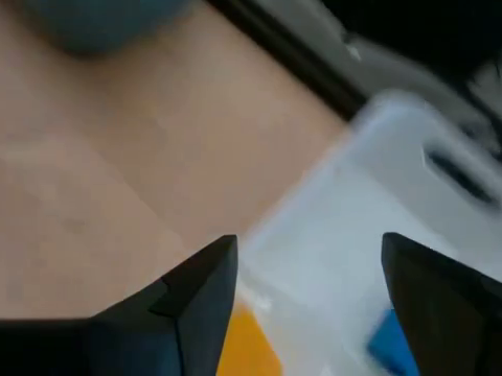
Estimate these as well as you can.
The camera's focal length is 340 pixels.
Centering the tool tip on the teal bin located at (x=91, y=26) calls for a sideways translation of 13.4 cm to the left.
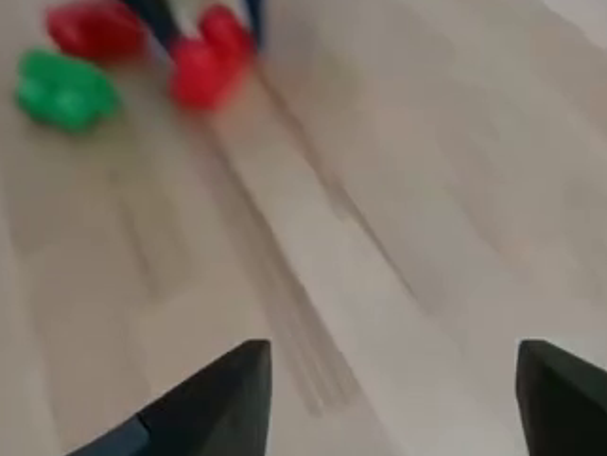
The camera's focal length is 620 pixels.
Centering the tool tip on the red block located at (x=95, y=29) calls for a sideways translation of 18.4 cm to the left.
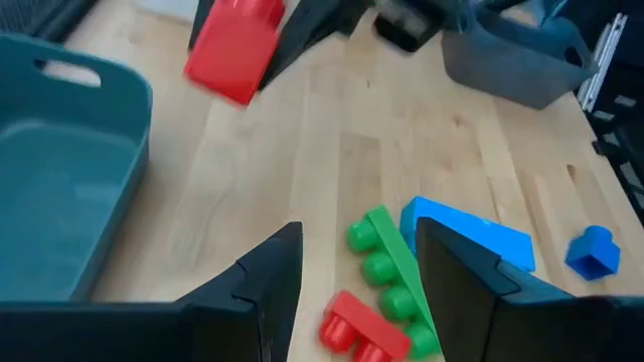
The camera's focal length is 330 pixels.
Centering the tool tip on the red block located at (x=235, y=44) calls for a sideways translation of 4.9 cm to the left.
